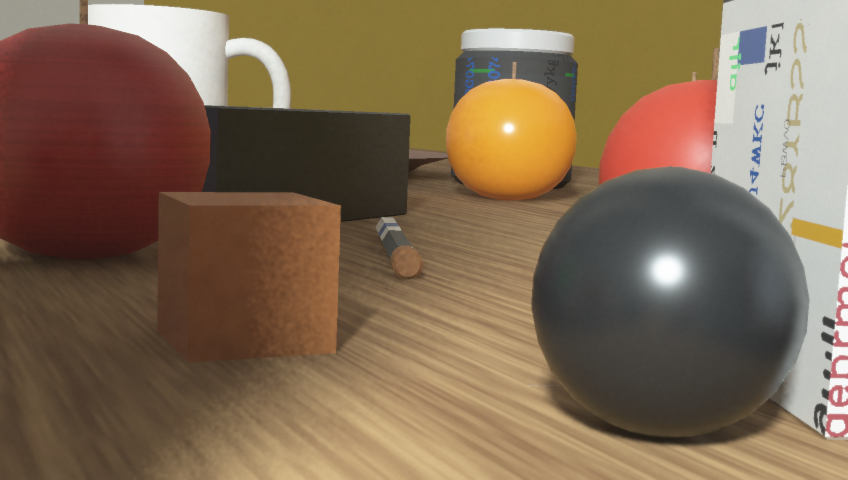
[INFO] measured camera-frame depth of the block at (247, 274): 8.1 inches
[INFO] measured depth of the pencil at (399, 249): 12.5 inches
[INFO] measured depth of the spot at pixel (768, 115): 7.7 inches
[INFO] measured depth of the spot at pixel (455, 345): 9.0 inches
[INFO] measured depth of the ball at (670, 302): 5.8 inches
